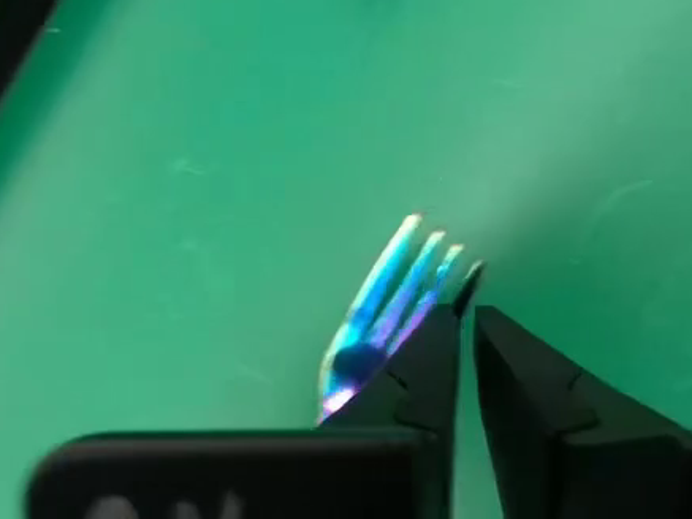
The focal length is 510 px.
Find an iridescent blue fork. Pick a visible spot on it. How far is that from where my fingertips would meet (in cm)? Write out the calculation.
Where the fingertips would meet: at (464, 328), depth ≈ 11.0 cm
Iridescent blue fork: at (377, 326), depth ≈ 12.5 cm
Ahead = object depth − fingertip depth = 12.5 − 11.0 = 1.5 cm
Right of the fingertips ≈ -2.0 cm
Down from the fingertips ≈ 0.2 cm
Total distance = √(ahead² + right² + down²) = √(1.5² + (-2.0)² + 0.2²) = 2.5 cm
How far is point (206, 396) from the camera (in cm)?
13.2
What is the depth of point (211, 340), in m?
0.133
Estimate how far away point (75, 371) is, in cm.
14.0
